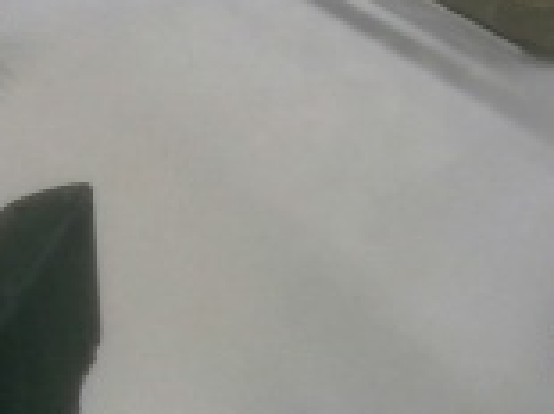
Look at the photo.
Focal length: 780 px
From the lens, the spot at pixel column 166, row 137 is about 9 inches away.
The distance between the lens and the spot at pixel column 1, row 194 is 9 inches.
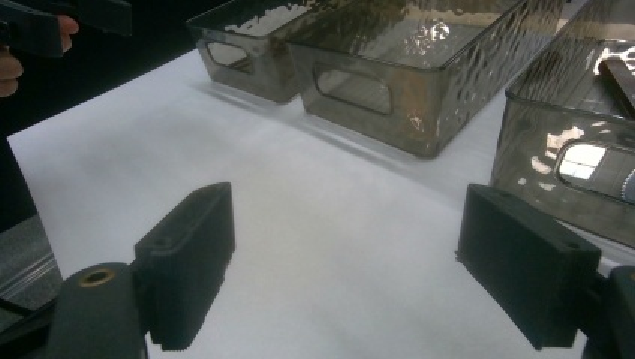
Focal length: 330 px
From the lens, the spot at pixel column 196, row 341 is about 7 inches away.
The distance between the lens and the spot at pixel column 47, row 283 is 43 inches.
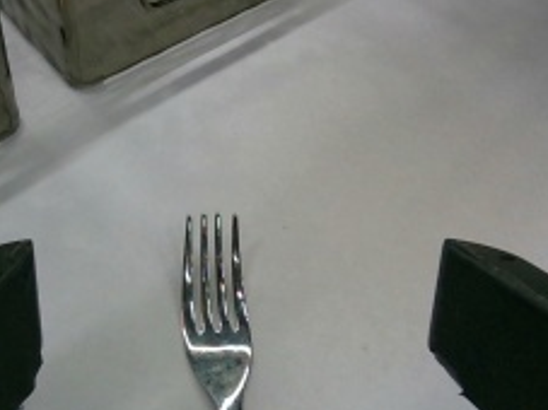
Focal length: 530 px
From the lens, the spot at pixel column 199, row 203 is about 8 inches away.
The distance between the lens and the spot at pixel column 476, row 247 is 4 inches.
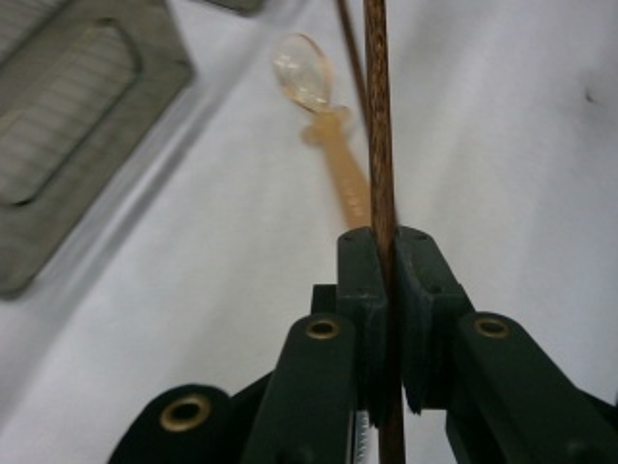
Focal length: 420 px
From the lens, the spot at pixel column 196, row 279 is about 8 inches away.
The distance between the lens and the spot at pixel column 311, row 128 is 9 inches.
